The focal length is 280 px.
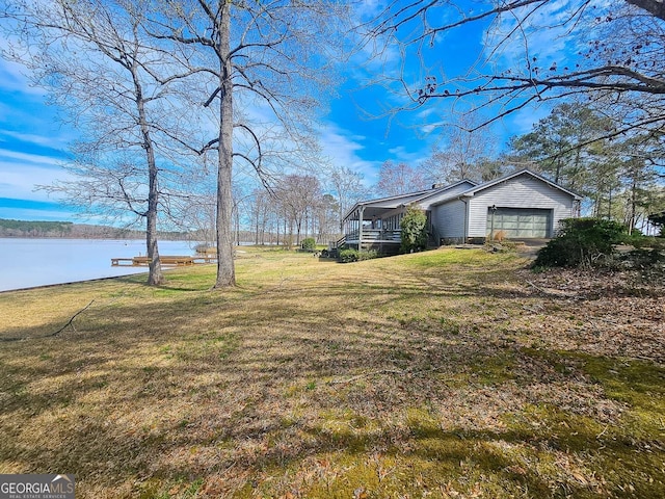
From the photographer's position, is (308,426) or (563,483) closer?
(563,483)

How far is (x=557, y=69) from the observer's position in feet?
10.0

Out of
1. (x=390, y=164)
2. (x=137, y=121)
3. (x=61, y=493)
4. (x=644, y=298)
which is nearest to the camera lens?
(x=61, y=493)

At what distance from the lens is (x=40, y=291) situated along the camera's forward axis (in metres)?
9.45

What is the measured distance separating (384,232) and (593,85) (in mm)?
16341

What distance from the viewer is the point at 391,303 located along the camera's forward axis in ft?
19.5

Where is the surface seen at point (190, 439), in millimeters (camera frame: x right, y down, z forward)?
(-1149, 1536, 2270)

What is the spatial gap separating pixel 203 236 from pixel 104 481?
11.0m

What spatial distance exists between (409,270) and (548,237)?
10659 mm

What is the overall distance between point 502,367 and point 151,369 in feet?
13.6

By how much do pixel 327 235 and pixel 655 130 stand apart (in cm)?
4791

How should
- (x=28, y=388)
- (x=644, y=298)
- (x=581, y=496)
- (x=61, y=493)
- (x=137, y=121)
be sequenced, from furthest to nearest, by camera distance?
(x=137, y=121), (x=644, y=298), (x=28, y=388), (x=61, y=493), (x=581, y=496)

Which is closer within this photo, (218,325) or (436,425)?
(436,425)

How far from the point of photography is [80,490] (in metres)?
1.87

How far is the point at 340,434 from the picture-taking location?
7.23 ft

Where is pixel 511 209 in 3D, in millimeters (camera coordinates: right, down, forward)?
(9982, -2228, 15602)

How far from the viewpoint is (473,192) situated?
15.2m

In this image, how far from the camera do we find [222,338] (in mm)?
4496

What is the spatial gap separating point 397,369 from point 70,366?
168 inches

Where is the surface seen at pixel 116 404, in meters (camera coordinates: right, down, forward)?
(-2.16, 1.56, 2.81)

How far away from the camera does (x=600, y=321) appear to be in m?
4.02

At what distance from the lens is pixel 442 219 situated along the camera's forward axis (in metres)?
18.1

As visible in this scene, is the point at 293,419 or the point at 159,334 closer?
the point at 293,419
